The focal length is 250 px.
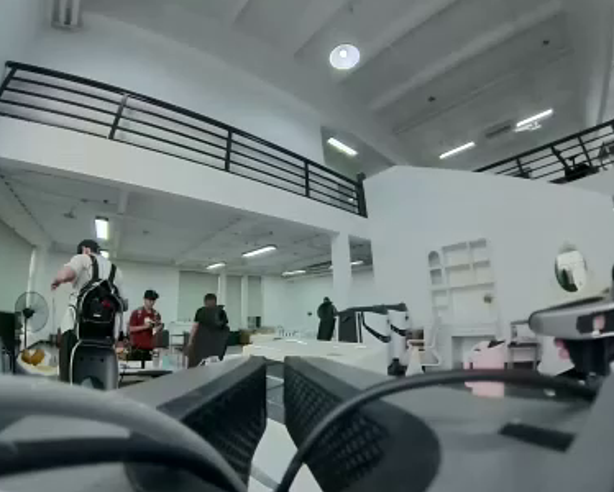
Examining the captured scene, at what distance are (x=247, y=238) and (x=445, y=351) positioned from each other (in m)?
4.085

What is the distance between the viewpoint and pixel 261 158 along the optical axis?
3.771 metres

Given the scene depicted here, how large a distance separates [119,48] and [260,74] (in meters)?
2.434

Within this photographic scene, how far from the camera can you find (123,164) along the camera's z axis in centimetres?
211.7

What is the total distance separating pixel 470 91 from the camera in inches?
196.54

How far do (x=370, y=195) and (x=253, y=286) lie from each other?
4.911 metres

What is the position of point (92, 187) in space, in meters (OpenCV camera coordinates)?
(-2.841, -0.760, 2.503)

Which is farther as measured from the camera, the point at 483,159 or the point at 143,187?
the point at 483,159

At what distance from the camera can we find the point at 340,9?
11.276 feet

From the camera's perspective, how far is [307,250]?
625.2cm

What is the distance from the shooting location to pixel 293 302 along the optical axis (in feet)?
26.188

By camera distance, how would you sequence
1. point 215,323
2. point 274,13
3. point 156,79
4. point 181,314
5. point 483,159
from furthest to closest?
point 483,159 > point 181,314 > point 274,13 > point 156,79 > point 215,323

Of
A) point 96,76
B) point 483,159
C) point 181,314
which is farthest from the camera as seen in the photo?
point 483,159

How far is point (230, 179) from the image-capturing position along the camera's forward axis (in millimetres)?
3041

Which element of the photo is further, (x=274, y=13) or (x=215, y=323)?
(x=274, y=13)

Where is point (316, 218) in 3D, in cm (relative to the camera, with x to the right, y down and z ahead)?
(15.2, -44.1, 400.8)

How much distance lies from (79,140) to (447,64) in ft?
22.212

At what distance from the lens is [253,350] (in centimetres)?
80.2

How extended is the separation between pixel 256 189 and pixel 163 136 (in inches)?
57.17

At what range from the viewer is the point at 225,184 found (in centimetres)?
298.0

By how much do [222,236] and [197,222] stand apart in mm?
950

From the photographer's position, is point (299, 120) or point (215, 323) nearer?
point (215, 323)

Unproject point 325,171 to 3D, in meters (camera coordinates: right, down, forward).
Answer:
(0.390, -1.468, 4.738)
